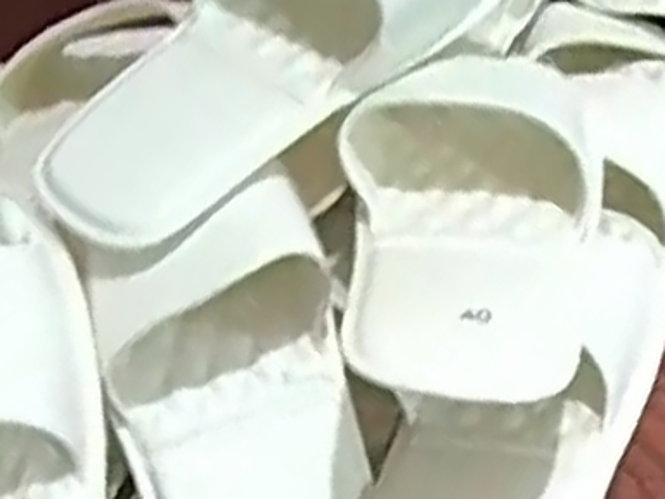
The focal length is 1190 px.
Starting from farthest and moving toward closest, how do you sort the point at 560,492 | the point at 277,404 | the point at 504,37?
the point at 504,37 > the point at 277,404 > the point at 560,492

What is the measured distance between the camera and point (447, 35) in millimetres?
490

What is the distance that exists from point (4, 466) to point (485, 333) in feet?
0.597

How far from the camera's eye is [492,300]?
0.411 metres

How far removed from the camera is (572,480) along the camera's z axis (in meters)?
0.424

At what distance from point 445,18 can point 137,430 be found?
0.675 feet

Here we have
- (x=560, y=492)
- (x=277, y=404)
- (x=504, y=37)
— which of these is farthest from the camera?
(x=504, y=37)

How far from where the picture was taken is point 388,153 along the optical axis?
0.503 metres

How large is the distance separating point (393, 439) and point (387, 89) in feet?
0.448

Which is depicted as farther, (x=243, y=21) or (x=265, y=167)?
(x=243, y=21)

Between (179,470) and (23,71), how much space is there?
0.269m

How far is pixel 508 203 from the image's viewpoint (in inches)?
18.61

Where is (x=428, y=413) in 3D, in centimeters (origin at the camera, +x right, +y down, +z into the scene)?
(3.8, 6.4, 46.9)

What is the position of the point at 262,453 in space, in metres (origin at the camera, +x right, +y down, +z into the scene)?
(-0.026, 0.076, 0.448)

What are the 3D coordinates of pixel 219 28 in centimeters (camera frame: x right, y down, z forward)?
(-4.8, -9.4, 50.5)

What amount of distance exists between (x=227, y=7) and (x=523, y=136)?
0.136 metres

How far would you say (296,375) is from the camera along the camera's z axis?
47.1 cm

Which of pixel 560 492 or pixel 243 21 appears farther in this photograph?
pixel 243 21

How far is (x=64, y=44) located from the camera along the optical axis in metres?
0.640

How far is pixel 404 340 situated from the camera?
0.387 metres

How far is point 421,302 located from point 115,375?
12.6 centimetres

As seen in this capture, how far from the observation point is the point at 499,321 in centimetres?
40.0

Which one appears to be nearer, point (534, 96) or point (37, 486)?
point (37, 486)
